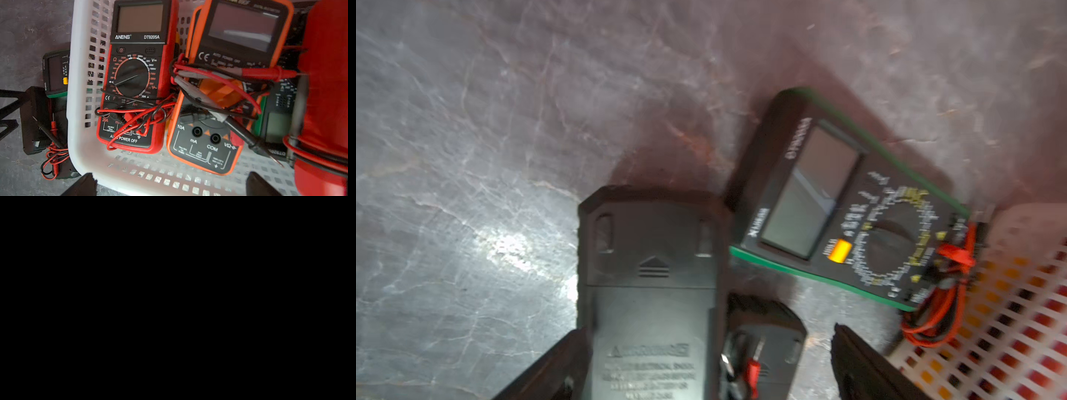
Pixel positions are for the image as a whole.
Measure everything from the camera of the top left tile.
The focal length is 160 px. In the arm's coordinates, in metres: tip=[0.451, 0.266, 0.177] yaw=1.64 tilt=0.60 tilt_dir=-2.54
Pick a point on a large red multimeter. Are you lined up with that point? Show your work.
Large red multimeter: at (334, 77)
Spot straight below the gripper: (191, 149)
Offset right in the image ≈ 0.111 m
Offset up in the image ≈ 0.064 m
Image right, in the arm's axes = (cos(yaw), sin(yaw)) = (cos(1.64), sin(1.64)) = (-0.069, 0.998)
Image up, in the arm's axes = (-sin(yaw), cos(yaw)) = (-0.998, -0.069)
Move = offset right · image right + offset up · image up = 0.111 · (-0.069, 0.998) + 0.064 · (-0.998, -0.069) = (-0.072, 0.106) m
Goal = tip + move = (0.451, 0.266) + (-0.072, 0.106) = (0.379, 0.372) m
Distance to move = √((-0.072)² + 0.106²) = 0.128 m
Lined up (within 0.02 m)? 0.128 ≥ 0.02, so no
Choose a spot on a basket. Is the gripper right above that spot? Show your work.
Basket: at (83, 77)
Spot straight below the gripper: (191, 149)
Offset right in the image ≈ -0.132 m
Offset up in the image ≈ 0.072 m
Image right, in the arm's axes = (cos(yaw), sin(yaw)) = (cos(1.64), sin(1.64)) = (-0.069, 0.998)
Image up, in the arm's axes = (-sin(yaw), cos(yaw)) = (-0.998, -0.069)
Move = offset right · image right + offset up · image up = -0.132 · (-0.069, 0.998) + 0.072 · (-0.998, -0.069) = (-0.063, -0.137) m
Goal = tip + move = (0.451, 0.266) + (-0.063, -0.137) = (0.388, 0.129) m
Distance to move = √((-0.063)² + (-0.137)²) = 0.151 m
Lined up (within 0.02 m)? 0.151 ≥ 0.02, so no
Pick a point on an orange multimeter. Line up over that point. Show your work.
Orange multimeter: at (237, 41)
Spot straight below the gripper: (191, 149)
Offset right in the image ≈ 0.045 m
Offset up in the image ≈ 0.099 m
Image right, in the arm's axes = (cos(yaw), sin(yaw)) = (cos(1.64), sin(1.64)) = (-0.069, 0.998)
Image up, in the arm's axes = (-sin(yaw), cos(yaw)) = (-0.998, -0.069)
Move = offset right · image right + offset up · image up = 0.045 · (-0.069, 0.998) + 0.099 · (-0.998, -0.069) = (-0.102, 0.038) m
Goal = tip + move = (0.451, 0.266) + (-0.102, 0.038) = (0.349, 0.304) m
Distance to move = √((-0.102)² + 0.038²) = 0.109 m
Already lined up (within 0.02 m)? 0.109 ≥ 0.02, so no
